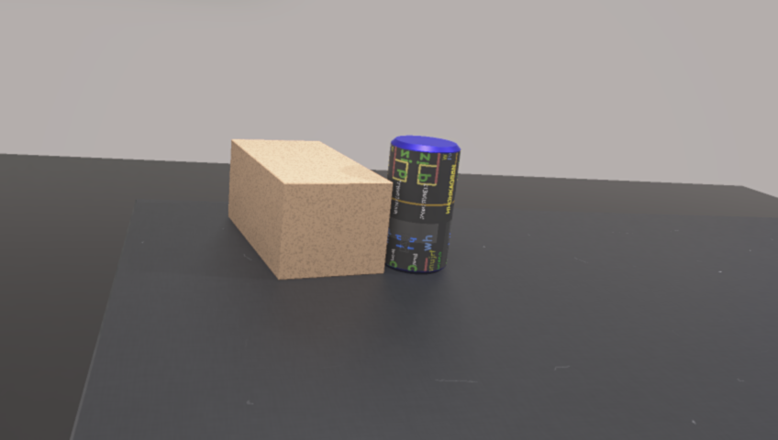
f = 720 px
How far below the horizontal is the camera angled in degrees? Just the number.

15

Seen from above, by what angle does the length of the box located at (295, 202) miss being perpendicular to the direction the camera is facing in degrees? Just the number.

65

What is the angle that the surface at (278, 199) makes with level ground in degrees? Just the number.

90

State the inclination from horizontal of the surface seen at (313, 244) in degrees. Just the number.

90

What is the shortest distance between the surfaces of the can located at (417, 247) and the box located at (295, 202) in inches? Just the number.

0.3

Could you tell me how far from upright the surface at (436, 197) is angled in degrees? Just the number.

0

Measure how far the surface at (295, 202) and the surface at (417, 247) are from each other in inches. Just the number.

4.9

